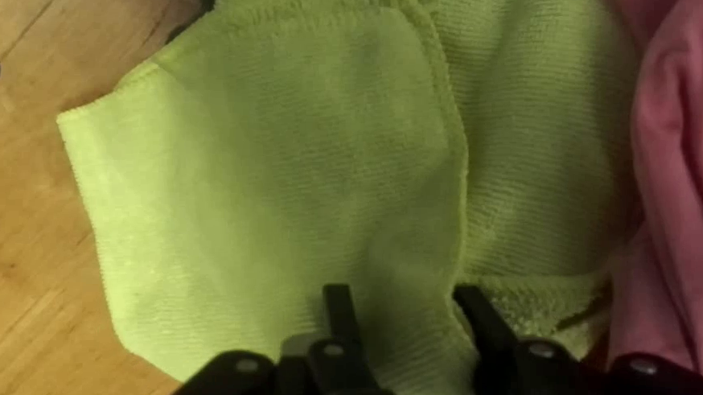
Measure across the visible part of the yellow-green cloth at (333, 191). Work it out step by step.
True size: about 19.3 cm
Edge pixels: (81, 191), (631, 191)
Size in pixels = 631 - 81 = 550 px
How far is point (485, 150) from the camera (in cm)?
17.6
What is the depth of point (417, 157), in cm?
17.7
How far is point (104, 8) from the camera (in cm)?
23.1
